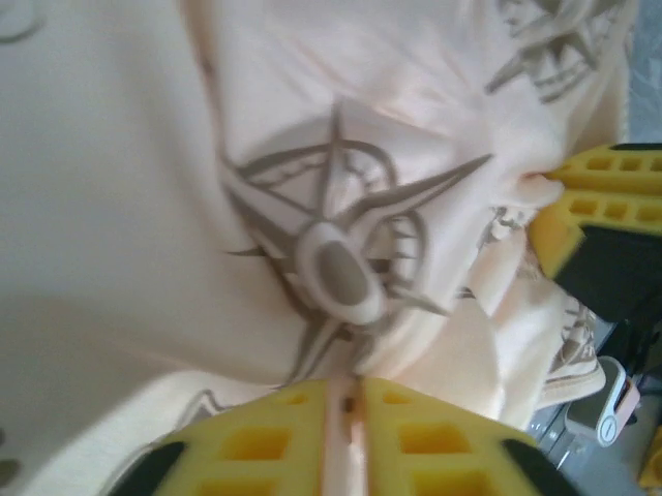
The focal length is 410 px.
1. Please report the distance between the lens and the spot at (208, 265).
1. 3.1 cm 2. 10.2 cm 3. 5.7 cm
2
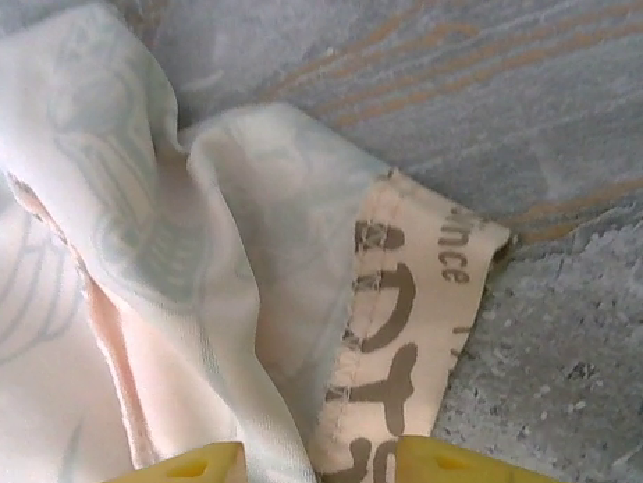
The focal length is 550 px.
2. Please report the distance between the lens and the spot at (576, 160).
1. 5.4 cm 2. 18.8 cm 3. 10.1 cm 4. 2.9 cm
3
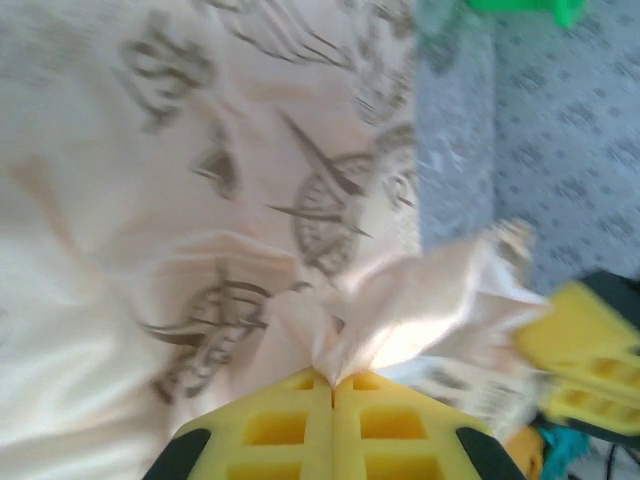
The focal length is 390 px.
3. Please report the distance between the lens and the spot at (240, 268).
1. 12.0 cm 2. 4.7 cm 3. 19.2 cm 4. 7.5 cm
3
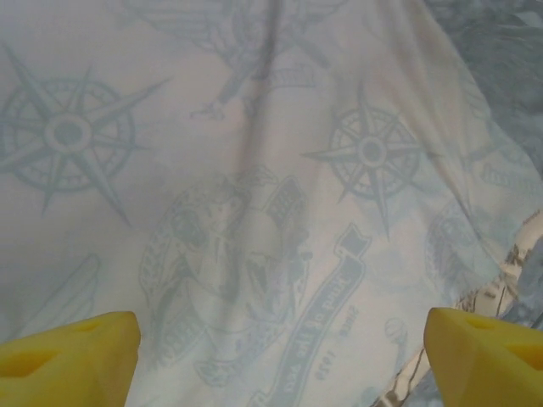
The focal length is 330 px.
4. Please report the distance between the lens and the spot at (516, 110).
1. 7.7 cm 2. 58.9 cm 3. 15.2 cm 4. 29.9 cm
4
